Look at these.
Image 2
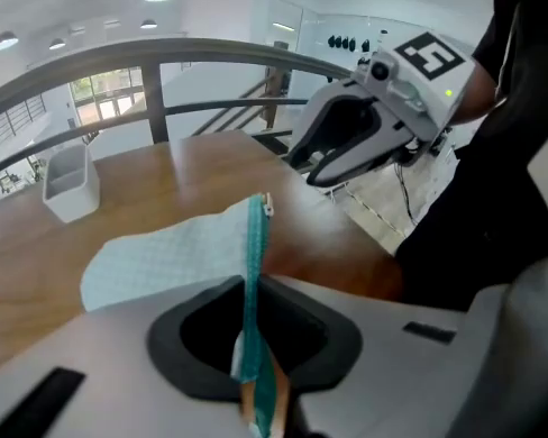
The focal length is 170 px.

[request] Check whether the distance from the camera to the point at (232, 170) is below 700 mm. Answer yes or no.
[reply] Yes.
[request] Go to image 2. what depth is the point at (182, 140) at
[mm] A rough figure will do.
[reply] 403
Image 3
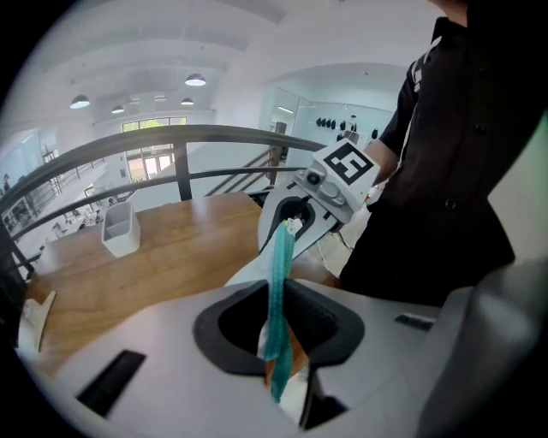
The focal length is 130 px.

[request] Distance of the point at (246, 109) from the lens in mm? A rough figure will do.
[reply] 2908
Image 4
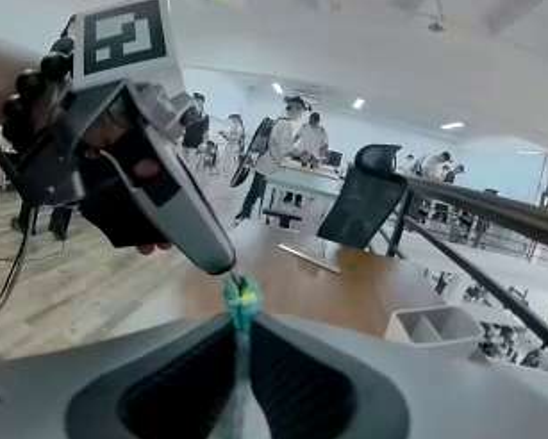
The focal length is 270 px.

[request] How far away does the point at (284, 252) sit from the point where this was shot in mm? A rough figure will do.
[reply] 741
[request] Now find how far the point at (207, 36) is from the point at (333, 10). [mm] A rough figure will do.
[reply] 2126
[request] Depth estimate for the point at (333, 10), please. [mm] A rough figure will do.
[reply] 3316
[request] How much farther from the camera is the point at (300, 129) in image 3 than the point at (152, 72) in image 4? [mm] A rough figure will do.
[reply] 3347
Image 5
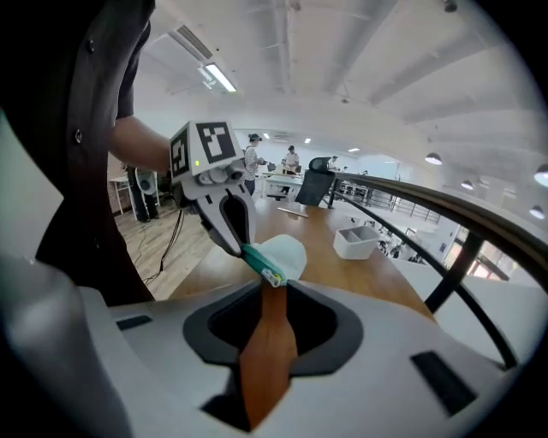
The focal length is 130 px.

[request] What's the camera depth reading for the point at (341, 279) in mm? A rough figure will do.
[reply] 280
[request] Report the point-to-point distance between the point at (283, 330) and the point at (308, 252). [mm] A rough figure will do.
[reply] 245
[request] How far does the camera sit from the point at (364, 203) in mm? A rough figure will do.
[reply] 4303
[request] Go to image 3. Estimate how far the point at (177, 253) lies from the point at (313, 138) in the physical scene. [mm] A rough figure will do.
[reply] 4190
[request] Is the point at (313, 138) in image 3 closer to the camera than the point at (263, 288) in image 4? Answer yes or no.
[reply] No.
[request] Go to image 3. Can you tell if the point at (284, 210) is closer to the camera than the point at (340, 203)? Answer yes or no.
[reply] No.
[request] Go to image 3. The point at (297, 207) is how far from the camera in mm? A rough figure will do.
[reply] 189
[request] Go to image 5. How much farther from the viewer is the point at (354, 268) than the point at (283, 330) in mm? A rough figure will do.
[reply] 157
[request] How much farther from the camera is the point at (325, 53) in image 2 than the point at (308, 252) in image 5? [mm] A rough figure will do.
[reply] 2086
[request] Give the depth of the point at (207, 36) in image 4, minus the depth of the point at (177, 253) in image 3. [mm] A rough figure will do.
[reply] 3539
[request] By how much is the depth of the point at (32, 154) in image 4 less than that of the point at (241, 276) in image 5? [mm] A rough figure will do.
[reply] 137
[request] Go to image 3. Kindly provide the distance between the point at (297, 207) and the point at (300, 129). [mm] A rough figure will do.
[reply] 4294
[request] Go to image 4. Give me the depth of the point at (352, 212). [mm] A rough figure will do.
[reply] 1393
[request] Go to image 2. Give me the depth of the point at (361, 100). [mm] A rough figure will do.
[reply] 131
